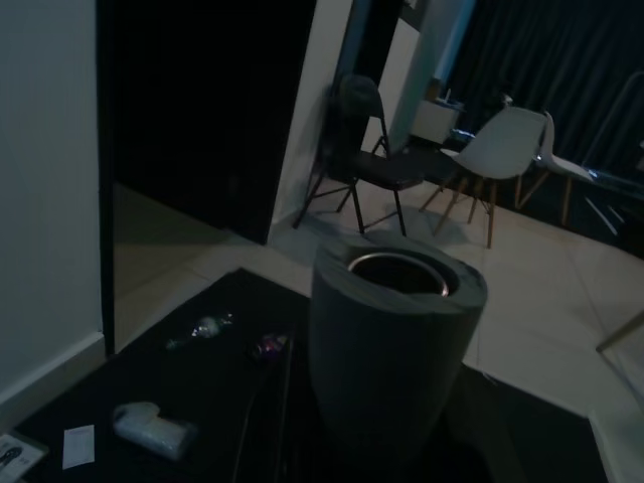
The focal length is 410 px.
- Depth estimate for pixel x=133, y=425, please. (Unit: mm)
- 741 mm.
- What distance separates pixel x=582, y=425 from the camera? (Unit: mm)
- 1086 mm.
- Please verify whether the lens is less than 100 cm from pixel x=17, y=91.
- Yes.
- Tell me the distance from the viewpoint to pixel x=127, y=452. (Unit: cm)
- 73.7 cm.
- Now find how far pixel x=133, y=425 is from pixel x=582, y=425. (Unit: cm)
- 111.6 cm.
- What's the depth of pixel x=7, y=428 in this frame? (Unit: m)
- 0.734 m.
